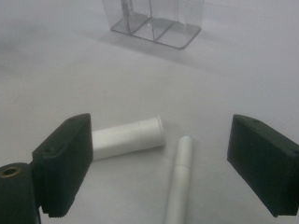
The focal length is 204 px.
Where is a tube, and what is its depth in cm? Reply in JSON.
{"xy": [127, 137], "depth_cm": 16.2}
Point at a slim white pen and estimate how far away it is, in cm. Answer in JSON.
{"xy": [179, 177], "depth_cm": 15.2}
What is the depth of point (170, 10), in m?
0.23
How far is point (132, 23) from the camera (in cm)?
27.5
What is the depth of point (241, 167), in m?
0.09
